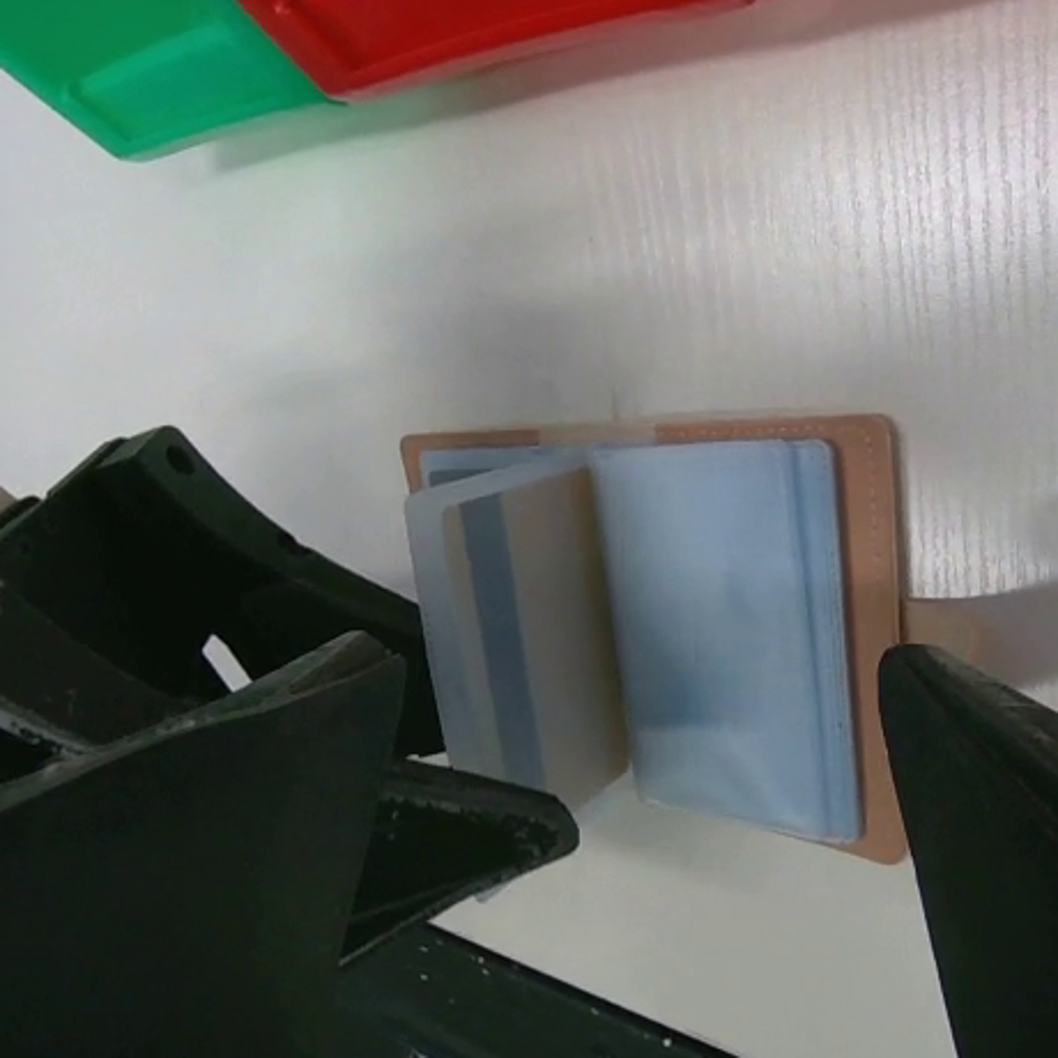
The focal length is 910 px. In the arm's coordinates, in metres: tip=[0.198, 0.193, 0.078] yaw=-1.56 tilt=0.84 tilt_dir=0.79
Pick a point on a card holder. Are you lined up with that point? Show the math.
Card holder: at (739, 633)
Going straight down, the gripper lands at: (822, 559)
Offset right in the picture ≈ -0.019 m
Offset up in the picture ≈ -0.022 m
Picture right, in the arm's axes = (cos(yaw), sin(yaw)) = (cos(-1.56), sin(-1.56)) = (0.011, -1.000)
Picture up, in the arm's axes = (-sin(yaw), cos(yaw)) = (1.000, 0.011)
Move = offset right × picture right + offset up × picture up = -0.019 × (0.011, -1.000) + (-0.022) × (1.000, 0.011) = (-0.022, 0.019) m
Target = tip + move = (0.198, 0.193) + (-0.022, 0.019) = (0.176, 0.212) m
Distance to move = √((-0.022)² + 0.019²) = 0.029 m
Lined up (within 0.02 m)? 0.029 ≥ 0.02, so no
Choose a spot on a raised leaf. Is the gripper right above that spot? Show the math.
Raised leaf: at (525, 626)
Going straight down, the gripper lands at: (822, 559)
Offset right in the picture ≈ -0.058 m
Offset up in the picture ≈ -0.019 m
Picture right, in the arm's axes = (cos(yaw), sin(yaw)) = (cos(-1.56), sin(-1.56)) = (0.011, -1.000)
Picture up, in the arm's axes = (-sin(yaw), cos(yaw)) = (1.000, 0.011)
Move = offset right × picture right + offset up × picture up = -0.058 × (0.011, -1.000) + (-0.019) × (1.000, 0.011) = (-0.020, 0.058) m
Target = tip + move = (0.198, 0.193) + (-0.020, 0.058) = (0.178, 0.251) m
Distance to move = √((-0.020)² + 0.058²) = 0.061 m
Lined up (within 0.02 m)? 0.061 ≥ 0.02, so no
